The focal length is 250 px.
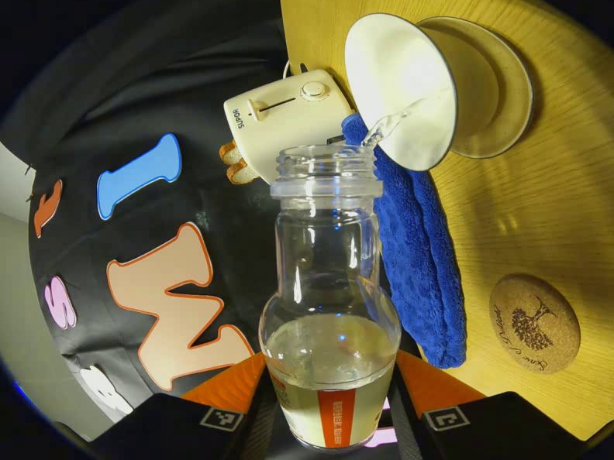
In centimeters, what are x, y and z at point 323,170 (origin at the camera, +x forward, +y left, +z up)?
(7.7, -0.5, 2.2)

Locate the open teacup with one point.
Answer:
(405,88)

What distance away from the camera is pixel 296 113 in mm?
265

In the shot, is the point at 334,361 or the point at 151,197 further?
the point at 151,197

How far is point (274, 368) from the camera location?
0.281ft

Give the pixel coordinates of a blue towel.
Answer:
(416,259)

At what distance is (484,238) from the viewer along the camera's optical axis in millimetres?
151

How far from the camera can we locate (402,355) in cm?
11.2

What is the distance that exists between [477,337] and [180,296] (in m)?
0.53

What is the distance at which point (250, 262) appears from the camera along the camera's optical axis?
0.48m

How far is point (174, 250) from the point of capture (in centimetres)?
47.4

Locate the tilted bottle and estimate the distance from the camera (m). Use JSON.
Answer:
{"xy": [329, 289], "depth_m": 0.084}

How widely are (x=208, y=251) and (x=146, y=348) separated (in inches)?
13.29

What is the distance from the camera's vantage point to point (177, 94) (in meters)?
0.52

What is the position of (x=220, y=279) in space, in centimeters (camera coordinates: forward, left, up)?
(47.5, 17.8, -11.2)

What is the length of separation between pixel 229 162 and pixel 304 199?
1.060ft

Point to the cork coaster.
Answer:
[535, 324]

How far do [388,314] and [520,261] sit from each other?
112 millimetres

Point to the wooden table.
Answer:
(583, 212)

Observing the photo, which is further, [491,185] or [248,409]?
[491,185]

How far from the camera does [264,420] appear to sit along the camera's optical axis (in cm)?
7.6
